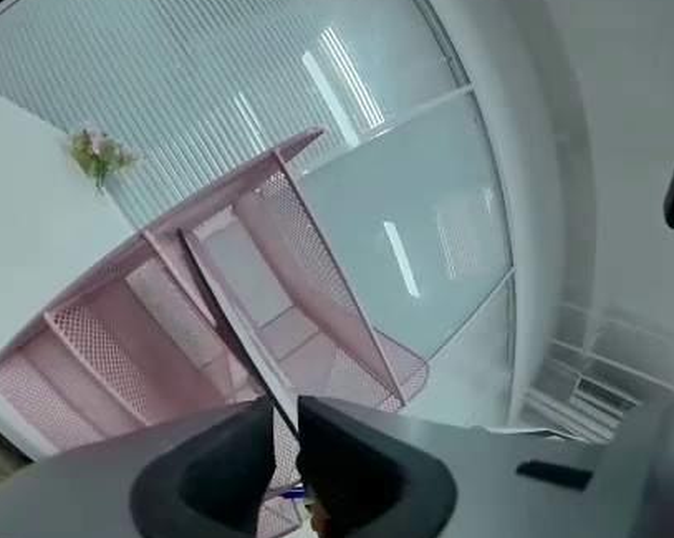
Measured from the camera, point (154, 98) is 496 millimetres away.
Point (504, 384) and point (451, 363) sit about 1072 millimetres from each other.
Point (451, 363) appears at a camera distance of 1376 millimetres.
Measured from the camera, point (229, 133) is 627 millimetres away.
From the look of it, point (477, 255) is 1278 millimetres from the camera.
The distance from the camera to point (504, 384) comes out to 1932 millimetres.
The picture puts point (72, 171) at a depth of 326 millimetres.
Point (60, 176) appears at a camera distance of 279 millimetres.
